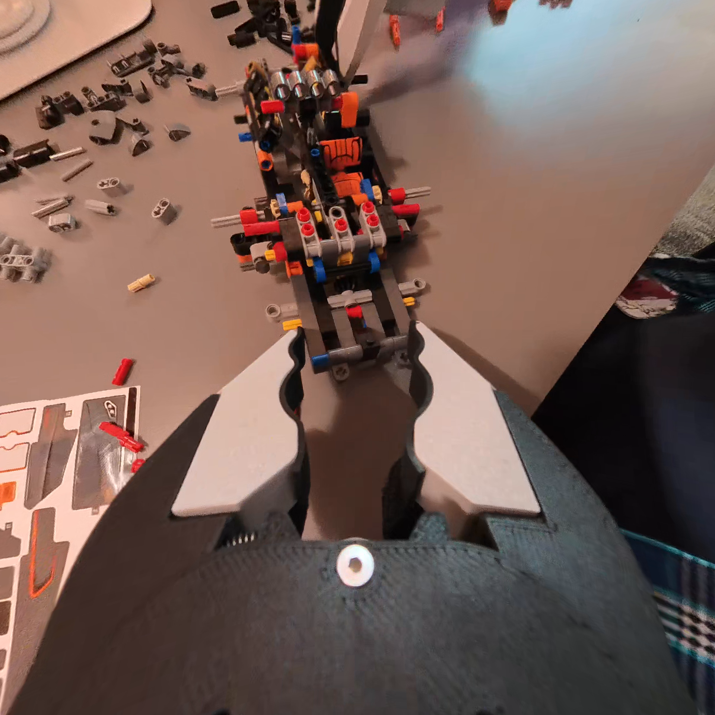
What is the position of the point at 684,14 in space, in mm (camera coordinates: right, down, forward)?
(238, -249, 218)

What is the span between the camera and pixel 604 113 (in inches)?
7.87

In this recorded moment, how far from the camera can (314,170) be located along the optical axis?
0.492 feet

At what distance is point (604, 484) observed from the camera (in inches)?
5.05

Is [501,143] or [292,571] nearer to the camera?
[292,571]

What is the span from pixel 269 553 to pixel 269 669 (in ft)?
0.046

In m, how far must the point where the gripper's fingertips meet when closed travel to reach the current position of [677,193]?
0.212

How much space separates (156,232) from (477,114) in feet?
0.760

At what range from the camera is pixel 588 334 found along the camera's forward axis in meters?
0.162

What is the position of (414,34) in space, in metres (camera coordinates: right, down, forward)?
(0.044, -0.249, 0.231)

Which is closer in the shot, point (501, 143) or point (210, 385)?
point (210, 385)

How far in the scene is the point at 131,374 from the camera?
0.172m

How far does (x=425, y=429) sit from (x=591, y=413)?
12.1 cm

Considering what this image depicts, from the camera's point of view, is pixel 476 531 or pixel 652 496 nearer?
pixel 476 531

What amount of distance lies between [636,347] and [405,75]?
0.238m

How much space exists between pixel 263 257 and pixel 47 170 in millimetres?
210

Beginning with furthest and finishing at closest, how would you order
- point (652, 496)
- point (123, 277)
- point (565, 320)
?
point (123, 277)
point (565, 320)
point (652, 496)

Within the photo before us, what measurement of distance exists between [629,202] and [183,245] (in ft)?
0.911

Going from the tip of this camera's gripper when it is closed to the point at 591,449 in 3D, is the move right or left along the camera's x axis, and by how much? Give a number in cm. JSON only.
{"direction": "right", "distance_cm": 10.9}

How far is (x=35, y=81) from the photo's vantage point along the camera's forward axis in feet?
0.802

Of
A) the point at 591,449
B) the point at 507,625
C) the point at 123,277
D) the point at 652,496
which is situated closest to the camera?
the point at 507,625

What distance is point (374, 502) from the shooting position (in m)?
0.147

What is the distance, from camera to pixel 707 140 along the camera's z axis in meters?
0.189

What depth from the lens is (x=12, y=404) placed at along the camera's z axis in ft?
0.563

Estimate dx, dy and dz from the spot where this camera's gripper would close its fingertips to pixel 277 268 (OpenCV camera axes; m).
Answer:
(-0.049, -0.040, 0.033)

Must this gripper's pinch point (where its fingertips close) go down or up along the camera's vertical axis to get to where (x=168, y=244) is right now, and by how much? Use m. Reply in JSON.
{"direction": "up", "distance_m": 0.058}

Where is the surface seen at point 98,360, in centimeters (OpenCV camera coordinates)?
(-15.2, 0.2, 17.6)
